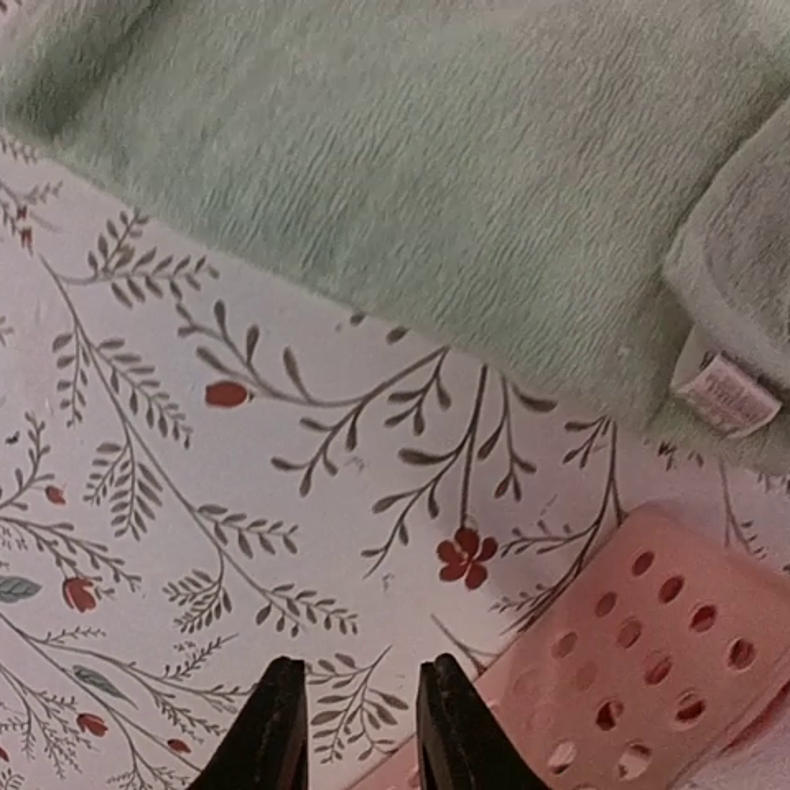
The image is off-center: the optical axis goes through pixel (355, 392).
Q1. What is the position of the white label relative to the gripper's fingertip point, as x, y, z in m with camera axes x right, y down, z forward?
A1. [0.094, -0.048, 0.024]

